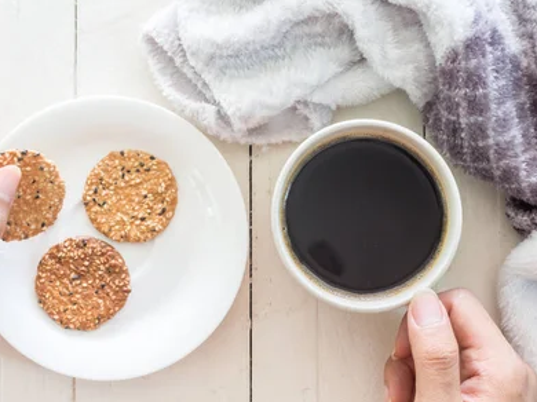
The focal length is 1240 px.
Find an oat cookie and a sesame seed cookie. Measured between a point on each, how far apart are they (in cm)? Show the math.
Oat cookie: pixel (81, 282), depth: about 72.2 cm
Sesame seed cookie: pixel (28, 193), depth: about 70.1 cm
Offset in the image plane: about 5.8 cm
Depth offset = 72.2 - 70.1 = 2.1 cm
Total distance = sqrt(offset in the image plane^2 + depth offset^2) = sqrt(5.8^2 + 2.1^2) = 6.2 cm
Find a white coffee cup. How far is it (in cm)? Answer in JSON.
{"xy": [439, 181], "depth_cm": 69.0}
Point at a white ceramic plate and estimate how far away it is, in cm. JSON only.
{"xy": [156, 267], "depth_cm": 73.2}
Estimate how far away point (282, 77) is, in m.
0.720
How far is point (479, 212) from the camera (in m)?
0.745
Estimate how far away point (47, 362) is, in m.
0.719
